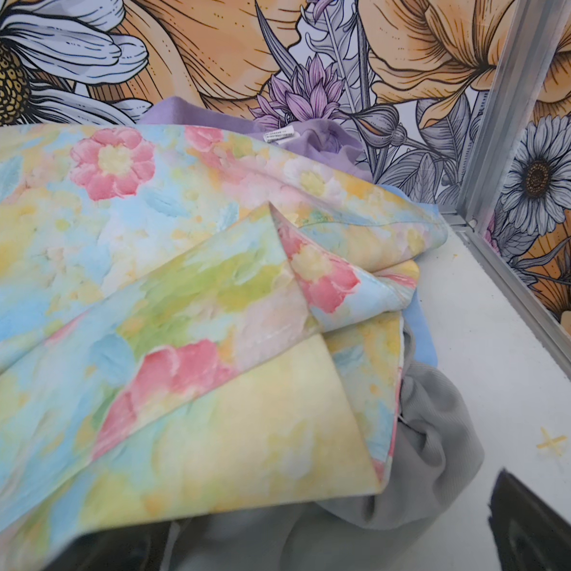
What is the depth of the pastel floral cloth at column 35, row 406 relative to the small yellow cross at column 552, row 442, as seen from the camera: closer or farther?
=> closer
If the lilac cloth at column 325, row 143 stays put, which way does the small yellow cross at column 552, row 442 go to reach it, right or left?
=> left
Moving the pastel floral cloth at column 35, row 406 horizontally to reach the lilac cloth at column 325, row 143: right or left?
=> right
With respect to the lilac cloth at column 325, row 143, where is the pastel floral cloth at column 35, row 406 in depth from the camera: closer or farther?
=> closer
With respect to the lilac cloth at column 325, row 143, does the small yellow cross at column 552, row 442 appear down or up in the frame?
=> down
